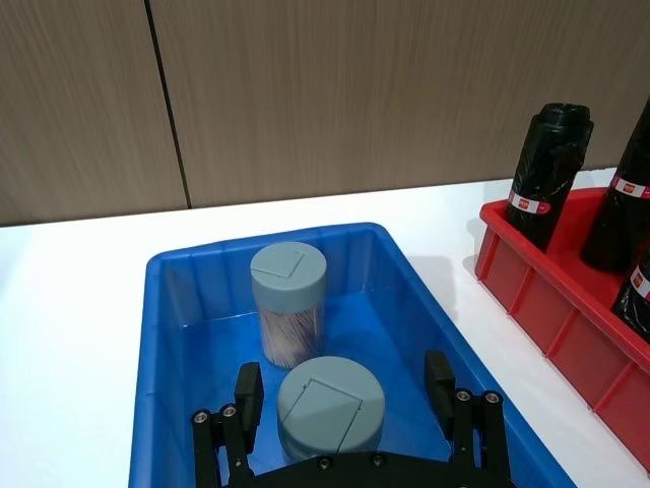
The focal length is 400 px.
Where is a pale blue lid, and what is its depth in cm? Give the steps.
Location: (287, 269)
Endpoints: (252, 277), (325, 277)
Apparent size = 325 − 252 = 73 px
Actual size ≈ 4.4 cm
Depth = focal length × actual size / apparent size = 400 × 4.4 / 73 = 24.1 cm
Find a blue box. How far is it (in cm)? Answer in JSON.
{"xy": [384, 319], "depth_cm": 31.8}
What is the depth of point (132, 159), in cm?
41.8
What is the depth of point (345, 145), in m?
0.47
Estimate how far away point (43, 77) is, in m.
0.36
